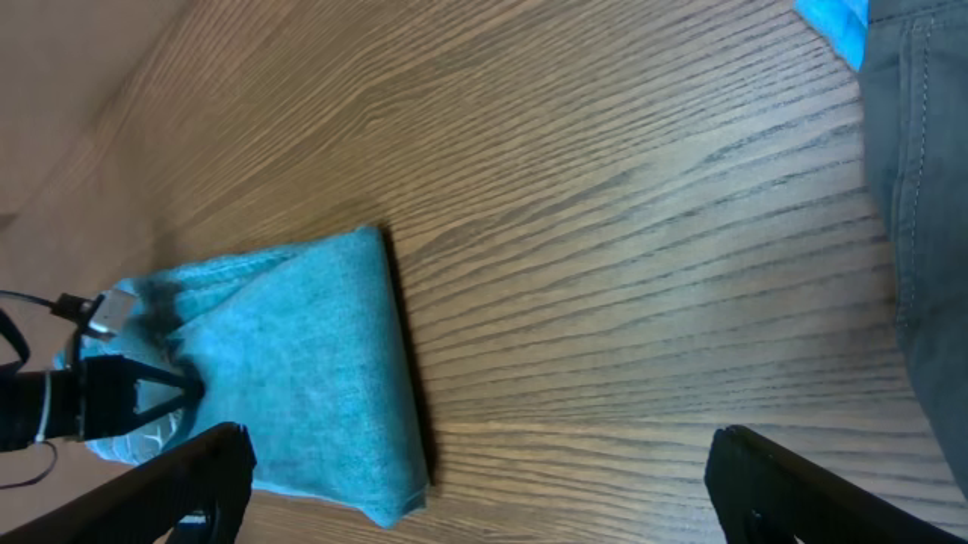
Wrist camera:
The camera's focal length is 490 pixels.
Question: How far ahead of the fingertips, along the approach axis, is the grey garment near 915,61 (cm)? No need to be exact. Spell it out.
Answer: Eight centimetres.

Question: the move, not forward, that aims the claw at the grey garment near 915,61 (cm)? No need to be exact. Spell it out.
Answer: Thirteen centimetres right, seven centimetres up.

